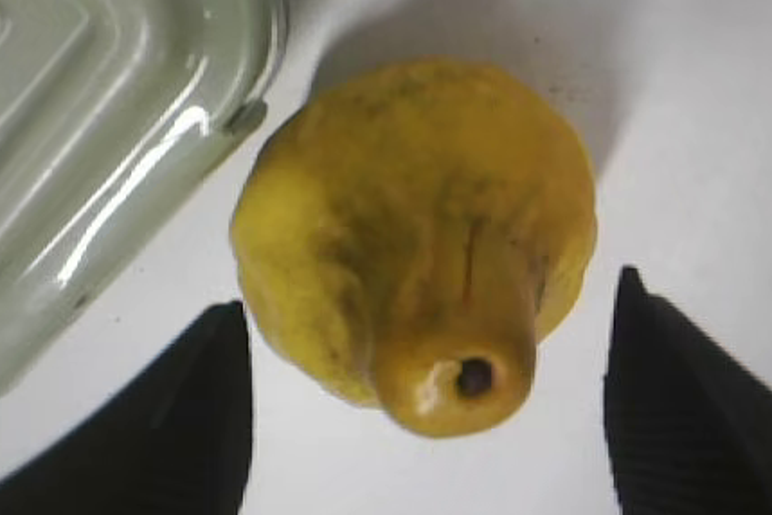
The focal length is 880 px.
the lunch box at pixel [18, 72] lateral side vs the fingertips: Left
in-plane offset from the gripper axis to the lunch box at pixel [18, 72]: 6.6 centimeters left / 2.7 centimeters up
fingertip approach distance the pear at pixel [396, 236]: 2.6 centimeters
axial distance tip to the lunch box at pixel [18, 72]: 3.9 centimeters
